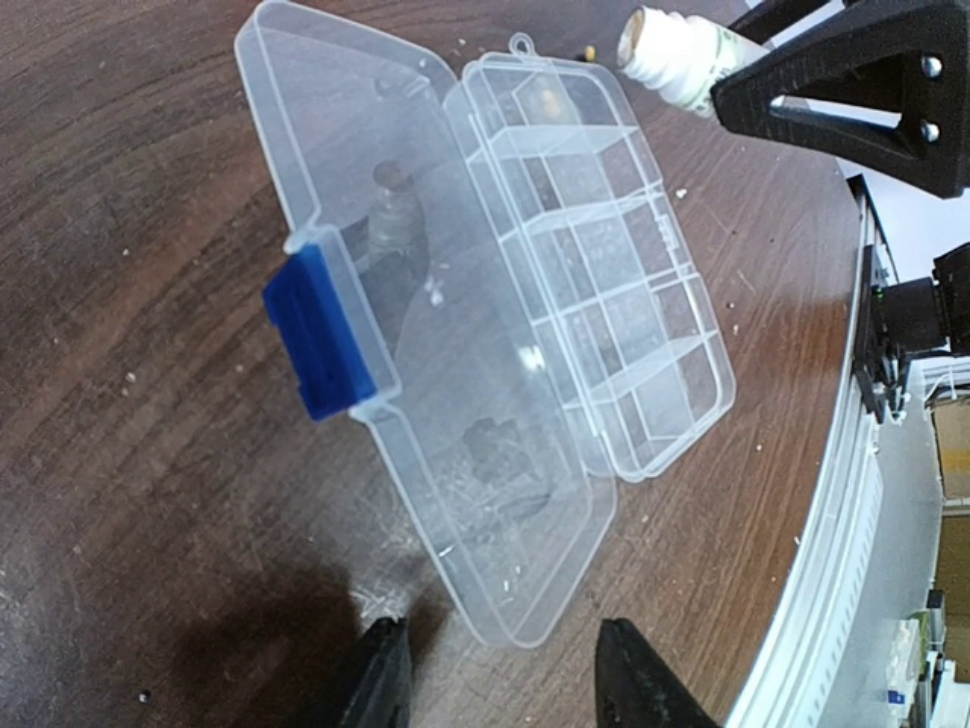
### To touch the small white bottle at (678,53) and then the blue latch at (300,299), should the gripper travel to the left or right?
left

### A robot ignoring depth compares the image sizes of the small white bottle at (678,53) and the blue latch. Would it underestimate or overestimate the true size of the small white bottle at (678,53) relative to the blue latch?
underestimate

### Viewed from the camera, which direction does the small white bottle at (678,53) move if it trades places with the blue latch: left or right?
left

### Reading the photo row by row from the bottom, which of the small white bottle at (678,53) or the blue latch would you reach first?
the blue latch

